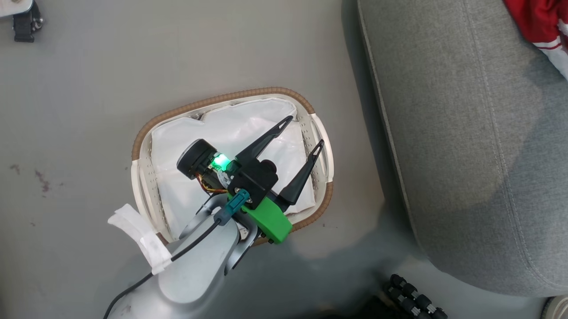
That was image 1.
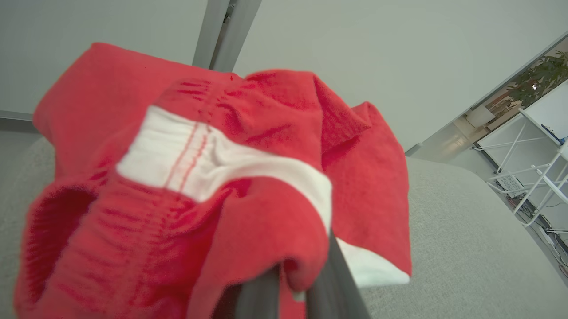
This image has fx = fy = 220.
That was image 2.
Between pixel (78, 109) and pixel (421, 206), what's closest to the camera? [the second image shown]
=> pixel (78, 109)
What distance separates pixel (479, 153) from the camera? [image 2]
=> 279.2 centimeters
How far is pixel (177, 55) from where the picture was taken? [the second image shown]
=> 39.9 centimeters
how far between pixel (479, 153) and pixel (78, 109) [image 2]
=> 380.9 centimeters
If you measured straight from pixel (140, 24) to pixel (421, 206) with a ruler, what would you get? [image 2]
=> 53.0 centimeters
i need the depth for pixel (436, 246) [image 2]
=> 27.1 centimeters
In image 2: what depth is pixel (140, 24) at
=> 34.3 centimeters
